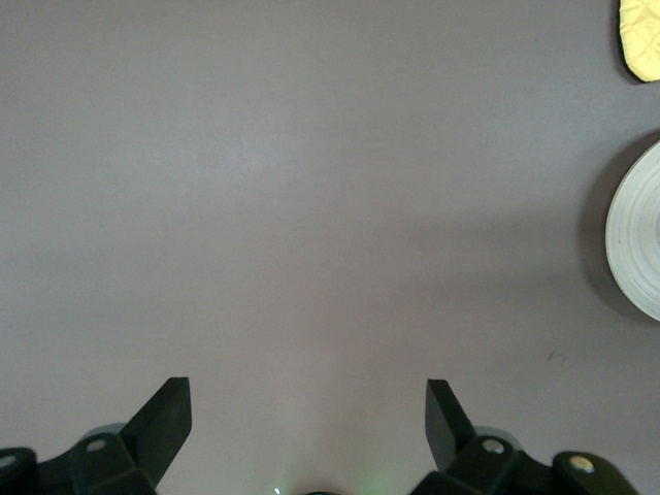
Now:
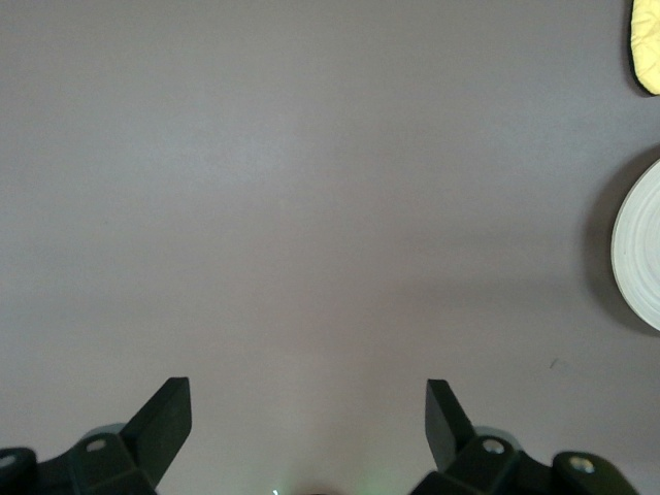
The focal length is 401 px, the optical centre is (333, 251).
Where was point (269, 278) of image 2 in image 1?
[264, 277]
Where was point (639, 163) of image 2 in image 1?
[633, 151]
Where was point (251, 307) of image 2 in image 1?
[246, 307]
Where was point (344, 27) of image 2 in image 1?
[331, 24]
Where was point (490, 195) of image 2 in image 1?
[482, 188]
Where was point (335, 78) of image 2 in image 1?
[324, 76]
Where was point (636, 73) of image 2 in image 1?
[626, 61]
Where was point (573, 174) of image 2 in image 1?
[566, 165]
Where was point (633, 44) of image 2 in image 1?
[622, 32]
